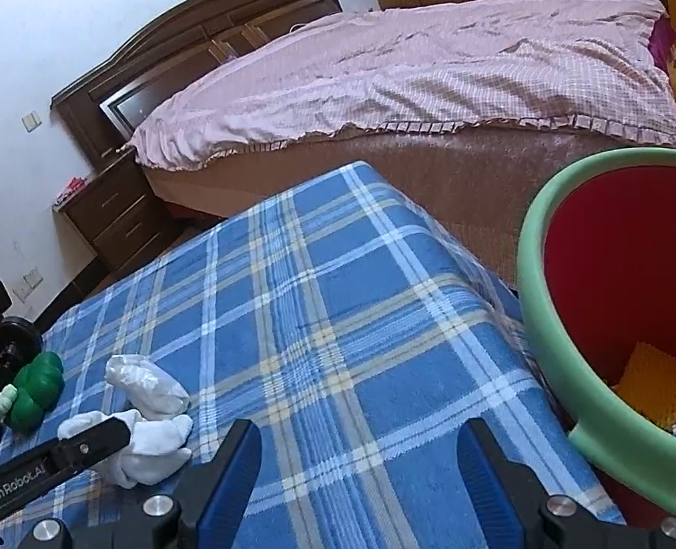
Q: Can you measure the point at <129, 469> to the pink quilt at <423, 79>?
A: roughly 78.3 cm
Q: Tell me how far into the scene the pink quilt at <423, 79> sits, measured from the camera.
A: roughly 73.1 cm
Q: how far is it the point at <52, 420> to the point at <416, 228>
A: roughly 36.4 cm
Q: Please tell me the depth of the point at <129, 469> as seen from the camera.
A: roughly 19.3 cm
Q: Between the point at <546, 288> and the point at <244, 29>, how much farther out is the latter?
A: roughly 199.2 cm
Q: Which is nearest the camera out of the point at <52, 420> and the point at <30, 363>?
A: the point at <52, 420>
